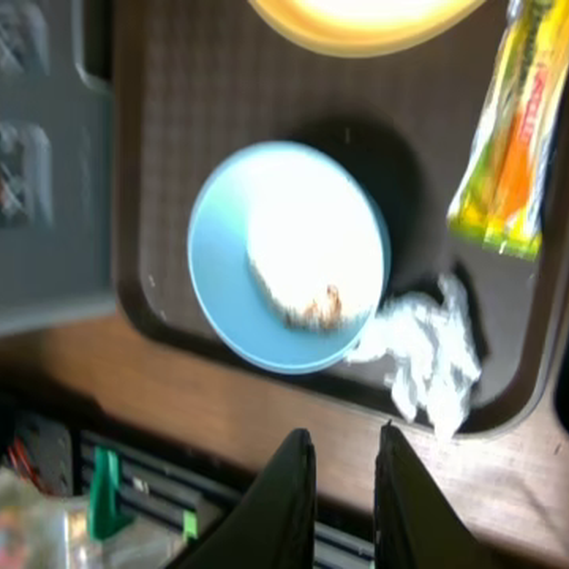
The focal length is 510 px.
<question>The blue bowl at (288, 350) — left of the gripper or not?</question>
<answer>yes</answer>
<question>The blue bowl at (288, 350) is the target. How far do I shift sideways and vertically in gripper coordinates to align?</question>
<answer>left 3.0 cm, down 8.5 cm</answer>
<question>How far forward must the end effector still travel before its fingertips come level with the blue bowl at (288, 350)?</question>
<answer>17.8 cm</answer>
